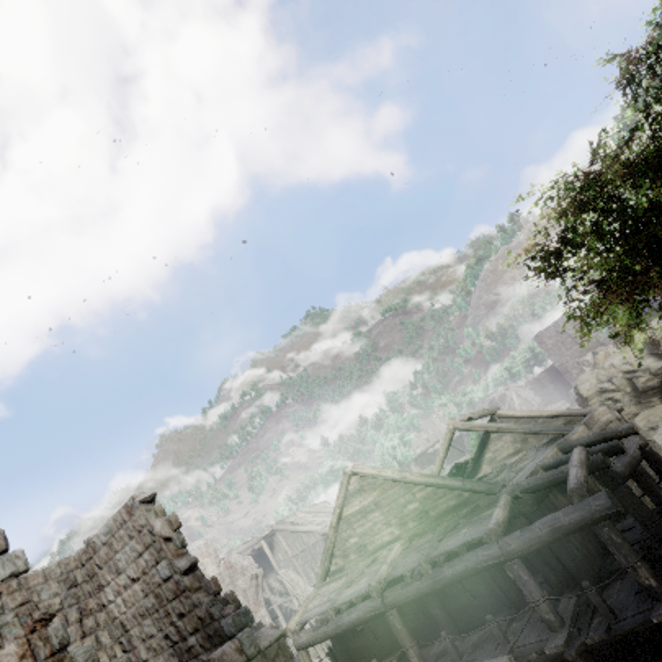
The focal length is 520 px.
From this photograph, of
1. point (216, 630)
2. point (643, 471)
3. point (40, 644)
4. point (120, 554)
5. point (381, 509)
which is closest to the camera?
point (40, 644)

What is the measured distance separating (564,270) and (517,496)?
25.2 ft

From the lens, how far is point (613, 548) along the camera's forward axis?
1214 centimetres

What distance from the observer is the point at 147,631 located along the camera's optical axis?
36.5 ft

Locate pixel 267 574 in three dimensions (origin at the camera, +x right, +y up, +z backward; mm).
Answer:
(-6022, -22924, -45960)

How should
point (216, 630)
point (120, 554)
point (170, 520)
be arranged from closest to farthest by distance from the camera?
point (216, 630) < point (170, 520) < point (120, 554)

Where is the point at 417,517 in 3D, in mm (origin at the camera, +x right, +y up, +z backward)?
(2801, -6366, -17385)

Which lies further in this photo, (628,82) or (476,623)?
(476,623)

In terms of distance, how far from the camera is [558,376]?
7668 centimetres

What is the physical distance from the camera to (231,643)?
8.45 meters

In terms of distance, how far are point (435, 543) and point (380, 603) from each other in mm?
2479

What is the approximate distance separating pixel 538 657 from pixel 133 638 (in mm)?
9962

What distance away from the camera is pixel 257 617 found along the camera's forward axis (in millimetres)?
31983

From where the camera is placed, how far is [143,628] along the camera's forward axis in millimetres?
11225

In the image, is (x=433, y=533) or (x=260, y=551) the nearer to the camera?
(x=433, y=533)

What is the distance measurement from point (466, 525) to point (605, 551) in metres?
4.14

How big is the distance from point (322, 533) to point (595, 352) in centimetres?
3590

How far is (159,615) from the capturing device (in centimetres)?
1082

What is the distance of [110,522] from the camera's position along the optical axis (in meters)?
11.7

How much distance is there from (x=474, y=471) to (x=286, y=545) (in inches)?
857

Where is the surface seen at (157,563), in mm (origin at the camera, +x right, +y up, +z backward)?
(-3872, -5230, -10734)

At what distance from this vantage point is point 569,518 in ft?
41.6

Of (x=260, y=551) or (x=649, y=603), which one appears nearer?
(x=649, y=603)
